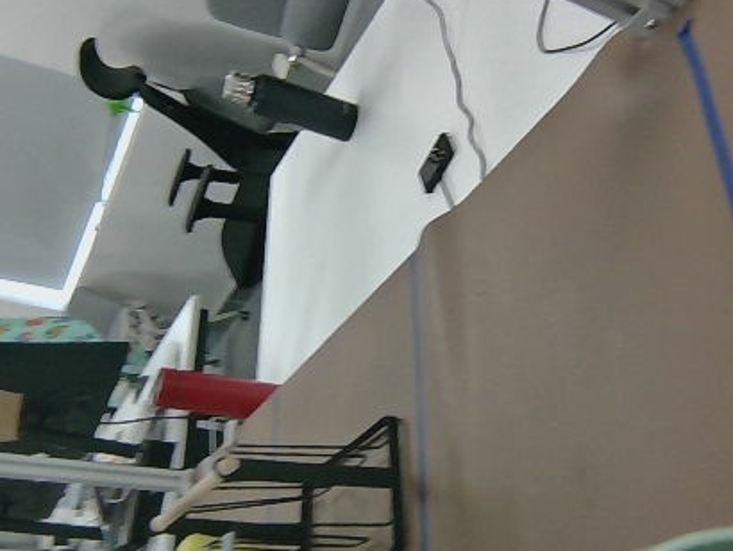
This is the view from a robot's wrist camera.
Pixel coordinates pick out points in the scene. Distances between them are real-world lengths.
How much distance lies between the spot at (412, 156) and the spot at (412, 88), point to point? Round it.
=> Estimated: 13 cm.
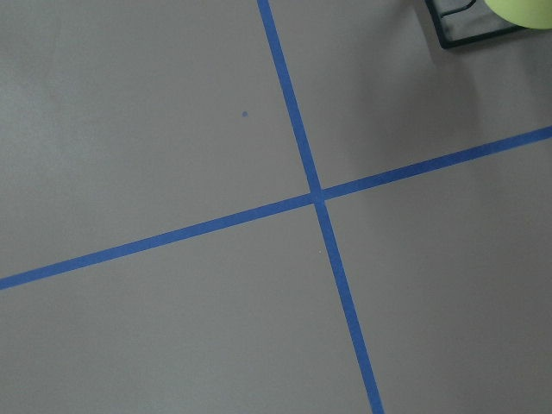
How much distance lies between the spot at (6, 197) and the spot at (467, 345), point to point? Round it.
=> Estimated: 45 cm.
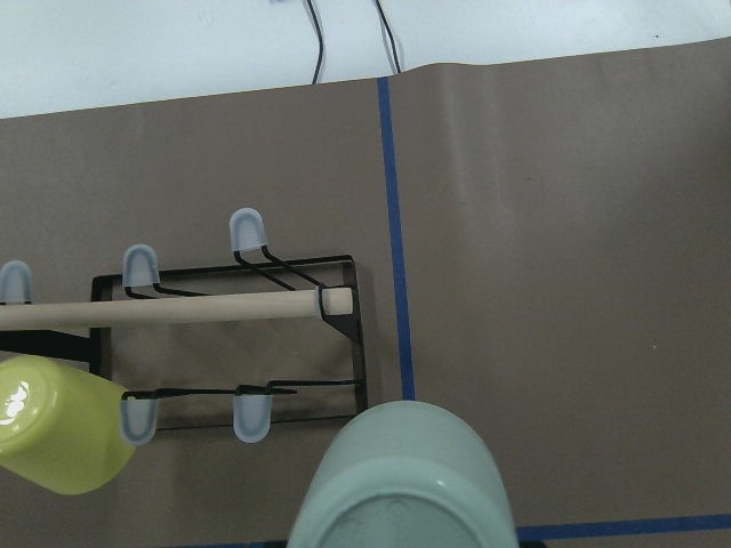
How much distance lies between the spot at (343, 292) and the spot at (604, 307), point to point? Round it.
=> Estimated: 26 cm.
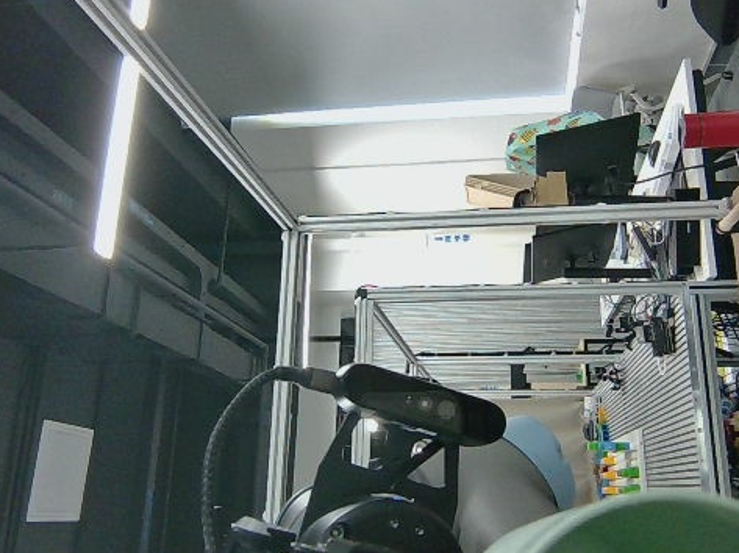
How much distance lies between the spot at (705, 371) and the spot at (341, 547), point to point? Round it.
=> Estimated: 189 cm.
